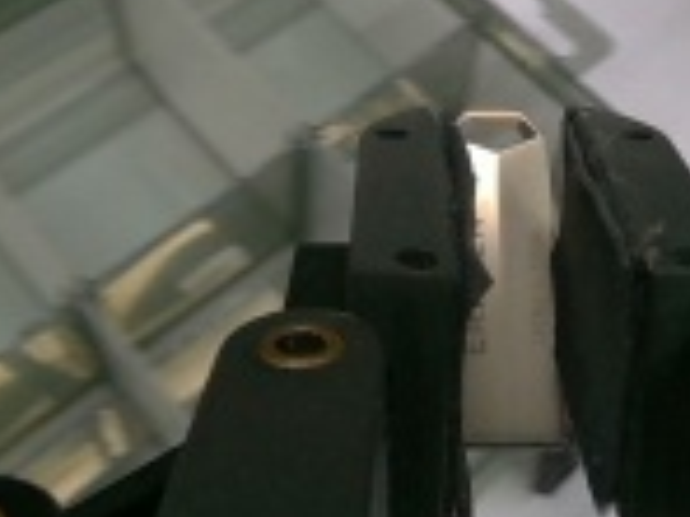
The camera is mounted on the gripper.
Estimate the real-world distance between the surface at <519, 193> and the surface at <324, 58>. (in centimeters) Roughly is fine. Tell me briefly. 15 centimetres or so.
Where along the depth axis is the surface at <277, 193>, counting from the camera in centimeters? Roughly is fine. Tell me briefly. Around 19 centimetres.
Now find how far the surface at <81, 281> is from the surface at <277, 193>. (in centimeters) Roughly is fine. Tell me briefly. roughly 4 centimetres
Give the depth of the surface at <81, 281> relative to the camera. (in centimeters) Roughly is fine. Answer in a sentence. That's 17 centimetres.
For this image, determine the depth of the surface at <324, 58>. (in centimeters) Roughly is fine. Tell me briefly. Depth: 24 centimetres.
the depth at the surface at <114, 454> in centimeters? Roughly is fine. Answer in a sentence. The camera is 20 centimetres from the surface at <114, 454>.
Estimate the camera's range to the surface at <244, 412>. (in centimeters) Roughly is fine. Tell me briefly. 7 centimetres.
